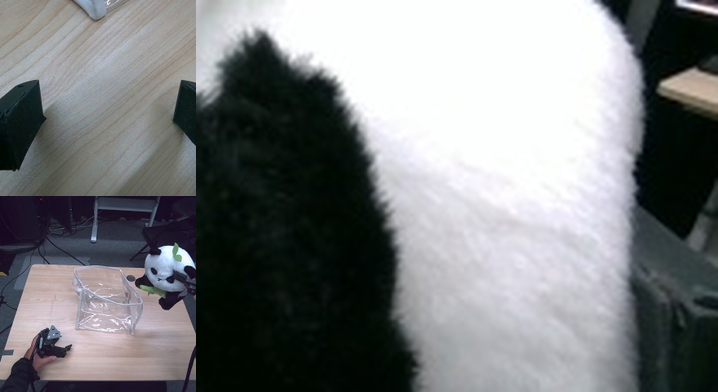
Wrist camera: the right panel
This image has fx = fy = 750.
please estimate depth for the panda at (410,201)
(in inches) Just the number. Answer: 2.8
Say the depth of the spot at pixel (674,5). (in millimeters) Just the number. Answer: 1854
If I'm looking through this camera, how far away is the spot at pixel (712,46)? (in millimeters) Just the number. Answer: 1938
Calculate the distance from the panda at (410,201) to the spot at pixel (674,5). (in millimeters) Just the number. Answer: 1903
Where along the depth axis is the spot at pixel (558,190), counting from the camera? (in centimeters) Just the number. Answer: 7.7
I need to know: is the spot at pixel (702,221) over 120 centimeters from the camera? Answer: Yes.
